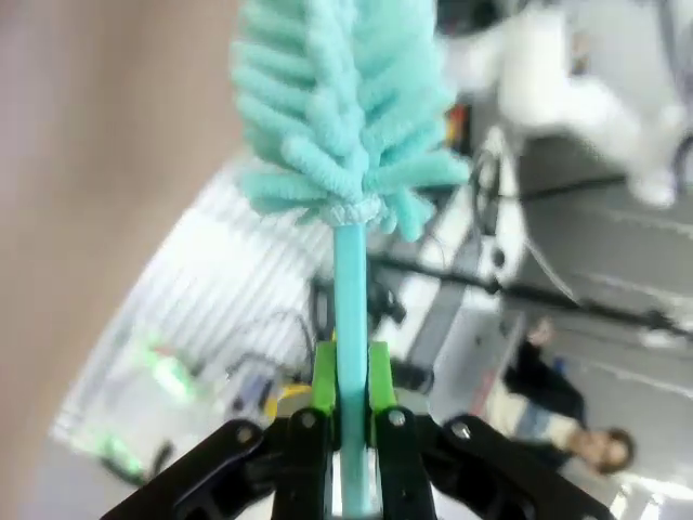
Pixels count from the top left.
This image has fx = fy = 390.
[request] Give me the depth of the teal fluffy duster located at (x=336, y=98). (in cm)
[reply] about 9.4 centimeters
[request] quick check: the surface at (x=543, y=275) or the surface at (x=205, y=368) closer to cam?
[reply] the surface at (x=205, y=368)
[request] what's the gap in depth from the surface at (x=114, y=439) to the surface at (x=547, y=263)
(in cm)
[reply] about 212.3 centimeters
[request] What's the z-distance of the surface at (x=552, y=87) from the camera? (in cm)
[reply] about 54.7 centimeters
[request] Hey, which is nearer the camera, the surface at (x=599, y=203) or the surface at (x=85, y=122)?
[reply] the surface at (x=85, y=122)
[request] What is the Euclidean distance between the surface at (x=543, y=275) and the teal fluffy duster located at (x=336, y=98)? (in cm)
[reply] about 281.7 centimeters
